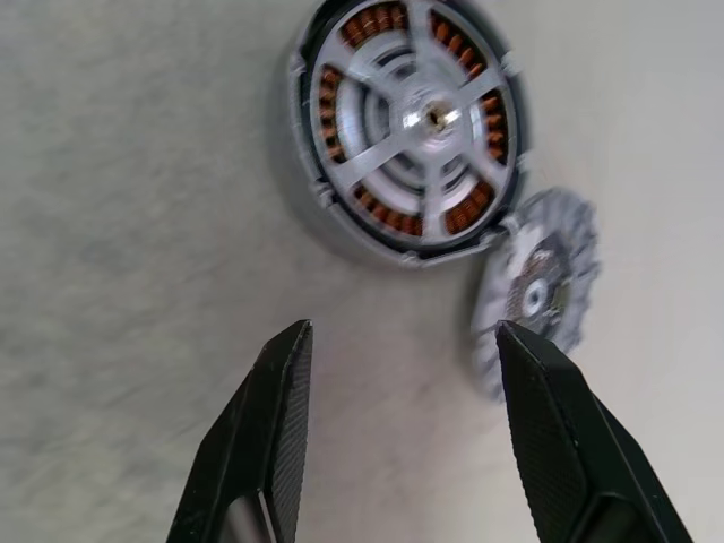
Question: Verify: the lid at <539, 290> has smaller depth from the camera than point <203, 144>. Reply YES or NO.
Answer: NO.

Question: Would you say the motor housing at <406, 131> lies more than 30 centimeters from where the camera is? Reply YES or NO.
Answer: NO.

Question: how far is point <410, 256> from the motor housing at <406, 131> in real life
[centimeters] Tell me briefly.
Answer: The distance of the motor housing at <406, 131> from point <410, 256> is about 4.2 centimeters.

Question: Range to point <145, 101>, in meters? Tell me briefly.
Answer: From where the picture was taken, point <145, 101> is about 0.124 meters away.

